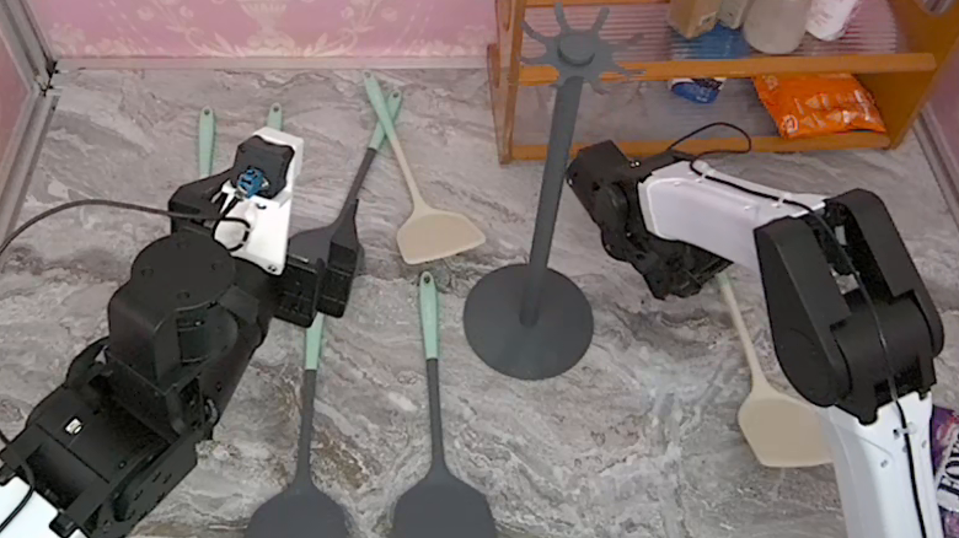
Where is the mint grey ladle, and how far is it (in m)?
(300, 527), 0.855 m
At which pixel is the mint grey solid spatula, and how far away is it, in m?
(448, 514), 0.835 m
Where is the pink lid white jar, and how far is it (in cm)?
(777, 17), 101.0 cm
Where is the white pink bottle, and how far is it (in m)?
(835, 1), 0.985 m
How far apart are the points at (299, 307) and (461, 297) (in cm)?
39.7
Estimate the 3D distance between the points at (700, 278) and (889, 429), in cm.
33.8
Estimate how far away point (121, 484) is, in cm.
48.9
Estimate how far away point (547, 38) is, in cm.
69.2
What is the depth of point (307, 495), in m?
0.869
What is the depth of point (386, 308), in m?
0.999
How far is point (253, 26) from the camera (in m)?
1.216
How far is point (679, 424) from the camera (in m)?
0.917
